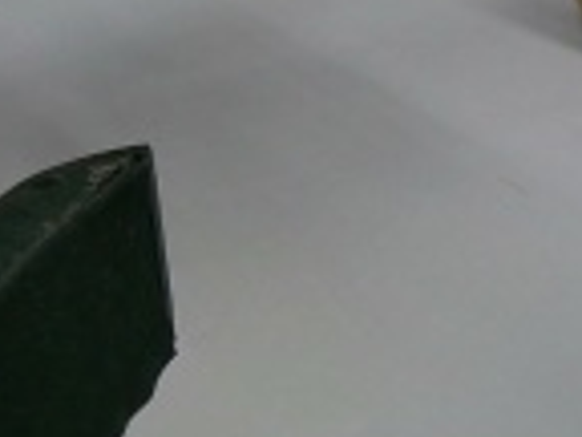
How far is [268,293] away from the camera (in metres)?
0.256

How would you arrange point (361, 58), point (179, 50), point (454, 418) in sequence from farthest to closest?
point (179, 50)
point (361, 58)
point (454, 418)

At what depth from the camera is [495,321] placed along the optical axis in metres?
0.222

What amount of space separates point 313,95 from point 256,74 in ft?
0.101

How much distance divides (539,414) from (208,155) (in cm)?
15.4

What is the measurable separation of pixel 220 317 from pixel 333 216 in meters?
0.043

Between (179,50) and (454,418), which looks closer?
(454,418)

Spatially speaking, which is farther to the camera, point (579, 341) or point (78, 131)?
point (78, 131)

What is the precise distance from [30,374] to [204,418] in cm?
16.0

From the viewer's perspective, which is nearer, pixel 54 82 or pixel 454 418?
pixel 454 418

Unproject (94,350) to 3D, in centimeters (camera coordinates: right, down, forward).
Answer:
(-1.6, 1.1, 8.5)

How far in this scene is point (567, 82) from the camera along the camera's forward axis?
0.279 m

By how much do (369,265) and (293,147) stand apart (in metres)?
0.064

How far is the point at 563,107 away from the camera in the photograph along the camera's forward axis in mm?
271

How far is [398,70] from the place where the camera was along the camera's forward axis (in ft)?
1.027

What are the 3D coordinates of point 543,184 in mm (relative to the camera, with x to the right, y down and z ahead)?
(73, -9, 251)

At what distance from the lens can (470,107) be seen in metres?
0.286

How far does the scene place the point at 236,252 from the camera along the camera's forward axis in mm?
272

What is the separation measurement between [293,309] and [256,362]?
0.018 metres

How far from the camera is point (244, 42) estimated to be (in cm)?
35.9

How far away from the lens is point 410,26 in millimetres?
333

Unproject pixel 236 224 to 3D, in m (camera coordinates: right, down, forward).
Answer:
(-0.015, 0.001, 0.280)

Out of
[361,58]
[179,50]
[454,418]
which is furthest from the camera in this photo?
[179,50]
